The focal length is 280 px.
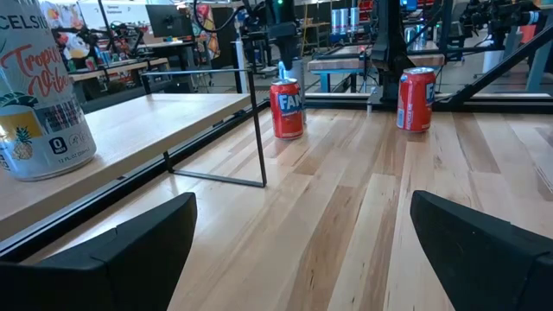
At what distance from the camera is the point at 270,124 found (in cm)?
72.1

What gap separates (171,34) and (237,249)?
12.746ft

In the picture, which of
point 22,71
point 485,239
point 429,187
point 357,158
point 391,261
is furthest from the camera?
point 357,158

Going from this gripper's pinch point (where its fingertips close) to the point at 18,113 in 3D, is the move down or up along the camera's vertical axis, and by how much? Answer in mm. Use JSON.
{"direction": "up", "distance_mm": 47}

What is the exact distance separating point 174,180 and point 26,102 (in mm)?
333

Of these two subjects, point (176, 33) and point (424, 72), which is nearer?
point (424, 72)

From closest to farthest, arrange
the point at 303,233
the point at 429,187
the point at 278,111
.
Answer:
the point at 303,233 → the point at 429,187 → the point at 278,111

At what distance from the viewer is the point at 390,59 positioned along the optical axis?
668 mm

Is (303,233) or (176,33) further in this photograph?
(176,33)

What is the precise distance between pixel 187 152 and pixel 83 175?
0.401 m

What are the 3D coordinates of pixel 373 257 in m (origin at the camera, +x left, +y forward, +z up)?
(-0.099, 0.291, -0.104)

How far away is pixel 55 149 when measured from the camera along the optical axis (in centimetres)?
19.1

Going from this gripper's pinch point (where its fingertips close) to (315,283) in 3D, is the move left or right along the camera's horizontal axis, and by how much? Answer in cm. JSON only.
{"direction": "right", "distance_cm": 2.6}

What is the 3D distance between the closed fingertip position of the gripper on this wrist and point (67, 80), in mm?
191

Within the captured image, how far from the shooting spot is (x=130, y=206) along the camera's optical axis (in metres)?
0.428

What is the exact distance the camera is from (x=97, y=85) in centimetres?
295.0

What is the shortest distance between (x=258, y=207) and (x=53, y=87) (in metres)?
0.272

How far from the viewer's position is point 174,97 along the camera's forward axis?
0.426 metres

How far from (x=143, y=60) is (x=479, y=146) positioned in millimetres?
3626

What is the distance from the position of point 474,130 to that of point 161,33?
3792 millimetres

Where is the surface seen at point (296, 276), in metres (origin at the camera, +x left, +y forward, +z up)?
(-0.018, 0.279, -0.119)

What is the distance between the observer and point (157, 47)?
3436 mm

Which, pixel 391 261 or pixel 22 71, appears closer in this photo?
pixel 22 71

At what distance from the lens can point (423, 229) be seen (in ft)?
0.320

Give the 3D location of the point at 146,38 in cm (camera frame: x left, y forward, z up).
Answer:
(164.6, 346.5, 149.0)

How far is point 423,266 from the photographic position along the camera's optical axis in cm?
27.4

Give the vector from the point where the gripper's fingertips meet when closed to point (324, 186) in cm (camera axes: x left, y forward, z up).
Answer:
(-6.0, 31.9, -2.4)
